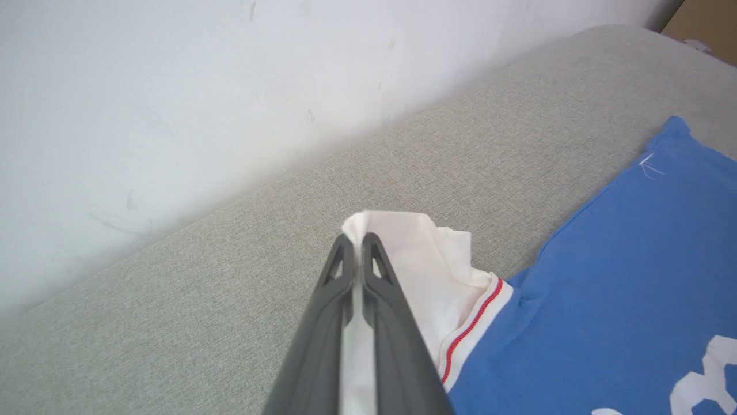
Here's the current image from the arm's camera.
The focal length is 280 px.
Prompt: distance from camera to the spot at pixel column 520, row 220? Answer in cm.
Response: 24.3 centimeters

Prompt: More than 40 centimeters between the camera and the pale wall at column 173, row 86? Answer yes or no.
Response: no

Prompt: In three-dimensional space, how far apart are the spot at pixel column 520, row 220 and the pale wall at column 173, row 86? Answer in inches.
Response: 13.2 inches

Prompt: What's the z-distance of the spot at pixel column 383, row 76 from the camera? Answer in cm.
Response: 37.5 centimeters

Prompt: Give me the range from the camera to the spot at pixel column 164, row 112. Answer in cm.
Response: 27.4 centimeters

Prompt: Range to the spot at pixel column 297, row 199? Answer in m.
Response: 0.289 meters

